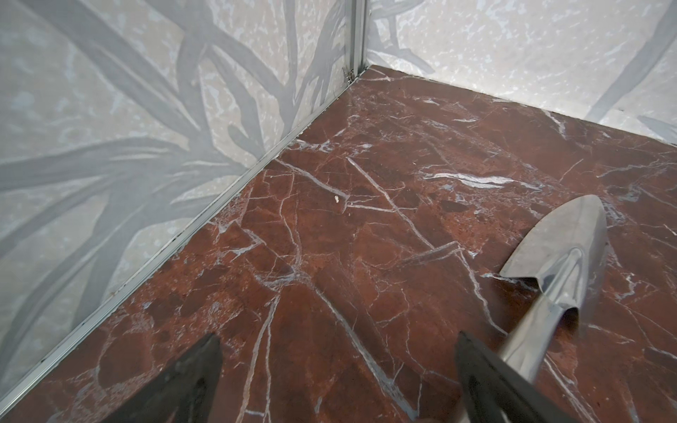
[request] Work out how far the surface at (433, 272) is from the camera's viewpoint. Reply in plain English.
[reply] 0.207 m, roughly.
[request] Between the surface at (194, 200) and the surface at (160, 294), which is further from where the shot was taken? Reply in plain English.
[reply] The surface at (194, 200), I'd say.
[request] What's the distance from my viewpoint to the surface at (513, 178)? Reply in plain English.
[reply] The depth is 0.270 m.
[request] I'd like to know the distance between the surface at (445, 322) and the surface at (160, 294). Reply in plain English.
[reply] approx 0.231 m
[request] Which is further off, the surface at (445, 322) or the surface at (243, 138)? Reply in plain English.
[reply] The surface at (243, 138) is more distant.
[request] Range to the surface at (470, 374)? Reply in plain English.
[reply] 0.082 m from the camera.
